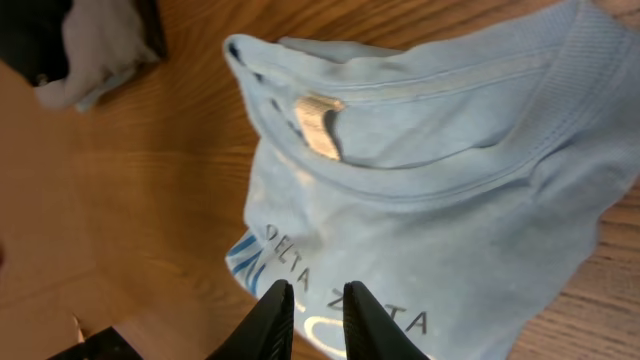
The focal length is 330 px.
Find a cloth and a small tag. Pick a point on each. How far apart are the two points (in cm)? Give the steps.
Cloth: pixel (483, 129), depth ≈ 14.2 cm
Small tag: pixel (314, 105), depth ≈ 17.9 cm
Gap in the image plane ≈ 7.7 cm
Depth gap = 17.9 - 14.2 = 3.7 cm
Straight-line distance = √(gap in the image plane² + depth gap²) = √(7.7² + 3.7²) = 8.5 cm
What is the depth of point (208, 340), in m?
0.432
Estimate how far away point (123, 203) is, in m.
0.546
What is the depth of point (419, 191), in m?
0.159
